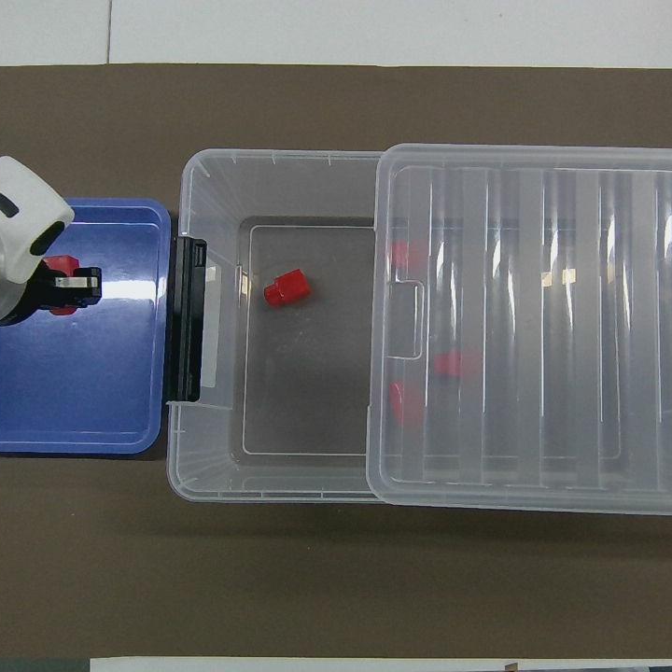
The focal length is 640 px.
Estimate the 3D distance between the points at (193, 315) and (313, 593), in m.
0.39
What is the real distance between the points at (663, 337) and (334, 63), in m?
0.57
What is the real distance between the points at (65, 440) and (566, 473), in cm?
61.7
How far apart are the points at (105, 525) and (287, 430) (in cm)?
26.0
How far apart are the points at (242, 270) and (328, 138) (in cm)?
21.9
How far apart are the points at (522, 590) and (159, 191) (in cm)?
71.8
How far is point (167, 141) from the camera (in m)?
0.89
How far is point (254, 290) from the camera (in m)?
0.86
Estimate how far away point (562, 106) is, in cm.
89.1
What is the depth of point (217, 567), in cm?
81.9
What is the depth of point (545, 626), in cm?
81.4
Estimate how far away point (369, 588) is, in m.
0.82
